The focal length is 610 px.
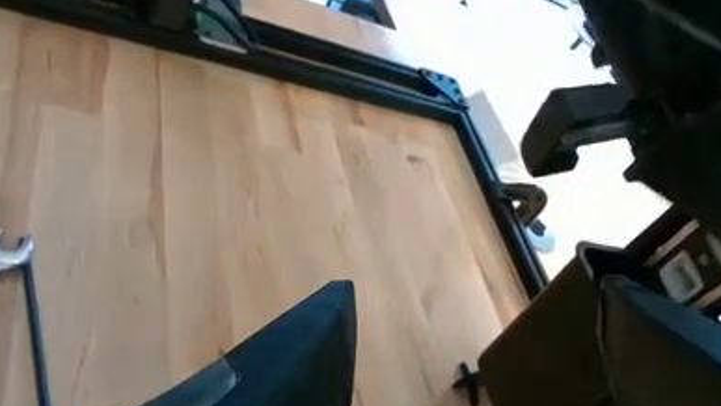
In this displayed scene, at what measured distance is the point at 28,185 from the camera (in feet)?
1.451

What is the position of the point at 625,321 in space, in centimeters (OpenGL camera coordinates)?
(4.1, -1.8, -8.9)

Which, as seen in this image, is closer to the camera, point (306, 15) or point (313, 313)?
point (313, 313)

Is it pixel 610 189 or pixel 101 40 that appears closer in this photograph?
pixel 101 40

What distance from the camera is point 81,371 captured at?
0.376 metres

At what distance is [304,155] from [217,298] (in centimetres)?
19.5

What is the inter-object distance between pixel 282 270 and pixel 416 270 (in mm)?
136

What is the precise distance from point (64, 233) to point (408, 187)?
0.333m

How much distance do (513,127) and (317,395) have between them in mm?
832

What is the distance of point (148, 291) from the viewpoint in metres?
0.429

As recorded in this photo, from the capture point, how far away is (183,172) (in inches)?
20.26

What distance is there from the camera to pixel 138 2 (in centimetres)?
57.9

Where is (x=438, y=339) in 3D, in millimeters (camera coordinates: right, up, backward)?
(69, -119, -520)

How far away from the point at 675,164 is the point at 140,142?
0.410 metres

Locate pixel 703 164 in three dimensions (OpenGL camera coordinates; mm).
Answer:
(155, 17, -257)

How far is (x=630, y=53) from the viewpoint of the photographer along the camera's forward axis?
0.908 feet

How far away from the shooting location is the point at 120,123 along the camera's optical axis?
0.518 meters

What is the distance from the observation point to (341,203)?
0.580 m

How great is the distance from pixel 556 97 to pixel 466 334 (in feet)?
1.086

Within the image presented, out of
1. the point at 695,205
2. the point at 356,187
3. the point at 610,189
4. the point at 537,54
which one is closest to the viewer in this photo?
the point at 695,205

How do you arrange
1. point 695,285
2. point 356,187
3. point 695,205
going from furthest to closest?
point 356,187 → point 695,285 → point 695,205

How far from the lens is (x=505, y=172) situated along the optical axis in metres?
0.728
